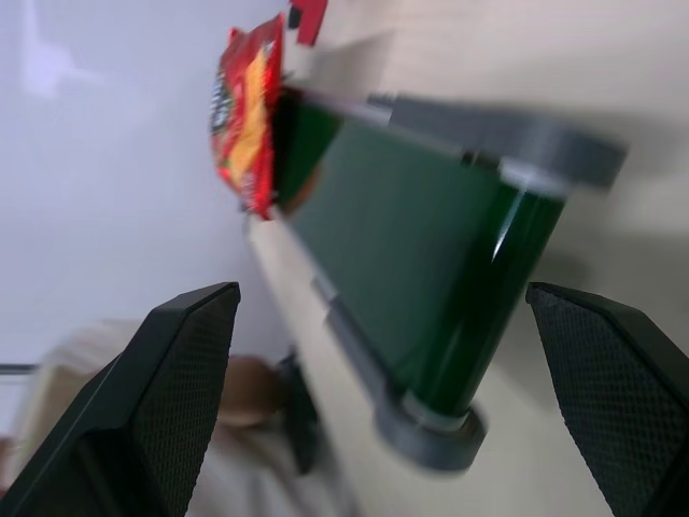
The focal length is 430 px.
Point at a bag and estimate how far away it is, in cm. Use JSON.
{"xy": [245, 107], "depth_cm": 33.7}
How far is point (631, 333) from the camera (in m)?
0.069
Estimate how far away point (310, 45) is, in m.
0.530
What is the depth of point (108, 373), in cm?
6.3
